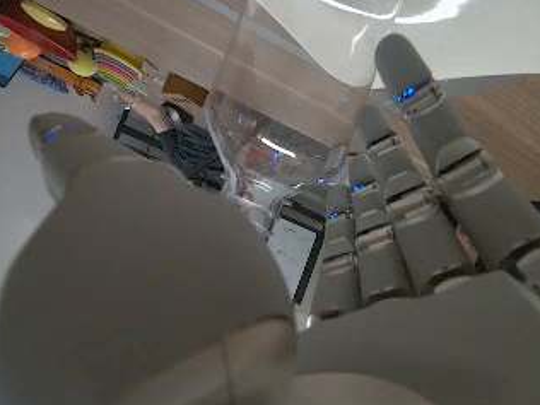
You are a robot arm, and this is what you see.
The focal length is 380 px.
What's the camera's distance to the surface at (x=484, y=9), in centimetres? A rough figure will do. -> 17 centimetres.
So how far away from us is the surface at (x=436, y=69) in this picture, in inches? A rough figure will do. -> 9 inches.
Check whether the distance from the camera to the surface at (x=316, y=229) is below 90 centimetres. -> Nope.
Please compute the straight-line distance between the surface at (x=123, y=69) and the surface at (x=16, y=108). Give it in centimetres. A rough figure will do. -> 179 centimetres.
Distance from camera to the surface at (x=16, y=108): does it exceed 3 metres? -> Nope.
